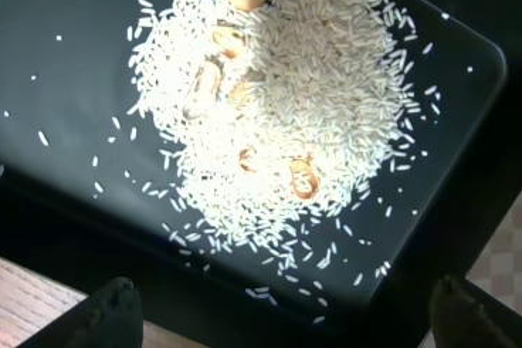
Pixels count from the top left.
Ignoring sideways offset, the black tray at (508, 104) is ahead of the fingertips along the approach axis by 5.2in.
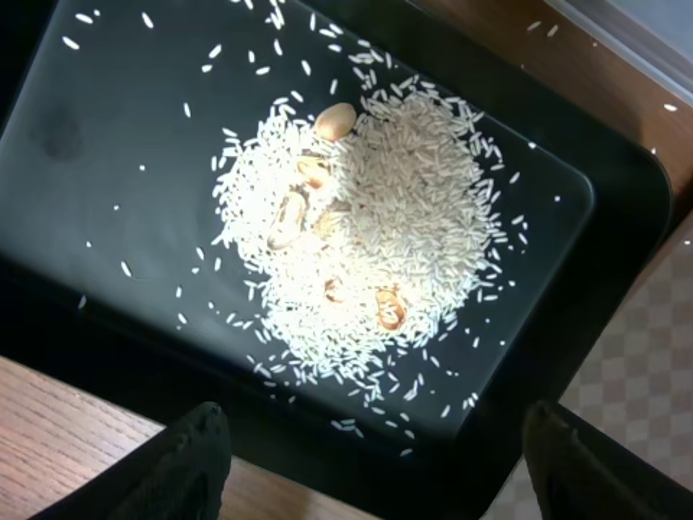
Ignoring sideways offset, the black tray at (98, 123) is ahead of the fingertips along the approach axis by 5.3in.
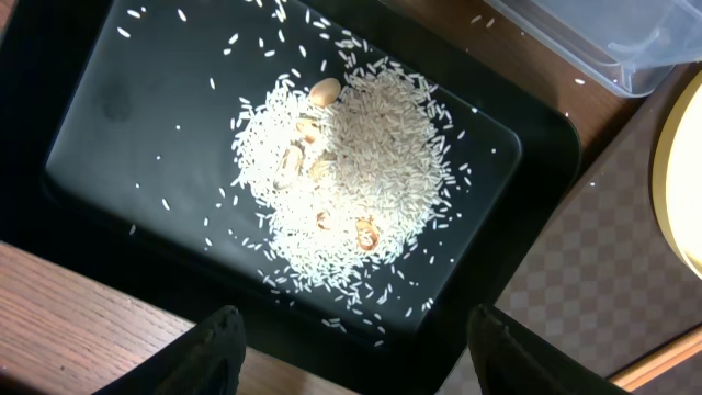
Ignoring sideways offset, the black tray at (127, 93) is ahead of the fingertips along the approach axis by 5.2in.
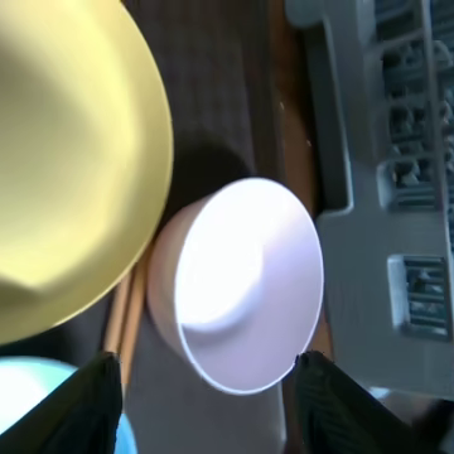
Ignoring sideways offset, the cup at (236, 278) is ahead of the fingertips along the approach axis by 6.6in.
